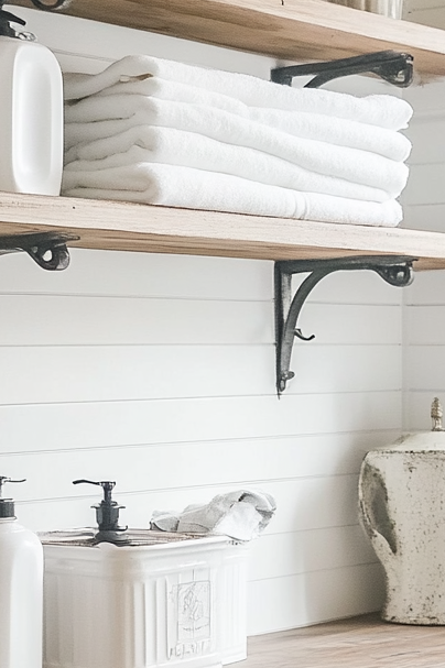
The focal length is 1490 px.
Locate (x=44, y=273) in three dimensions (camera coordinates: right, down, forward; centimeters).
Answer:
(-23, -8, 194)

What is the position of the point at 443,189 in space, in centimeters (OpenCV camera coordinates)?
(38, -25, 256)

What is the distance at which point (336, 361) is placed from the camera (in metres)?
2.45

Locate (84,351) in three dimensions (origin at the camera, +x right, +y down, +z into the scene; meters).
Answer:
(-0.18, 0.02, 2.00)

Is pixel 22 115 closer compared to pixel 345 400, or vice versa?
pixel 22 115

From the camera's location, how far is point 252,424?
228cm

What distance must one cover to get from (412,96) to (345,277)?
1.21ft

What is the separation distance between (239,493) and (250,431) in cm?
27

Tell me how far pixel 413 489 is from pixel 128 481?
52 centimetres

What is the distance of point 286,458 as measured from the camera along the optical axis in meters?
2.34

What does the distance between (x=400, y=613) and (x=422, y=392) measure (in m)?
0.41

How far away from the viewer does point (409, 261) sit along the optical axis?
222 cm

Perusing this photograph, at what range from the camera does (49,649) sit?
1800 millimetres

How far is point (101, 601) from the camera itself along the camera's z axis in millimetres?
1746

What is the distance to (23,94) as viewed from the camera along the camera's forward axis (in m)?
1.64

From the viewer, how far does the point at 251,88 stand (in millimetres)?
1903

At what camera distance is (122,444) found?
2048mm

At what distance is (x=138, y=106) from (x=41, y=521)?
558mm

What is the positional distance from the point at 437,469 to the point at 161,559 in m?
0.69

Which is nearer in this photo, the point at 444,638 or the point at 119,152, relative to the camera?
the point at 119,152

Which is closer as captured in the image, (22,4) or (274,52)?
(22,4)
